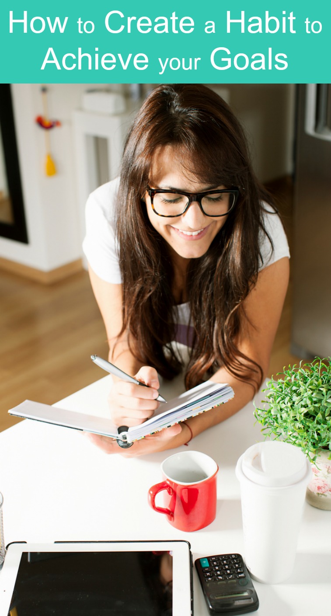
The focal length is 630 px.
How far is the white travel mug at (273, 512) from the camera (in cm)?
79.2
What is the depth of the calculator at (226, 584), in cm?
81.1
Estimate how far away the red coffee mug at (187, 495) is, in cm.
92.1
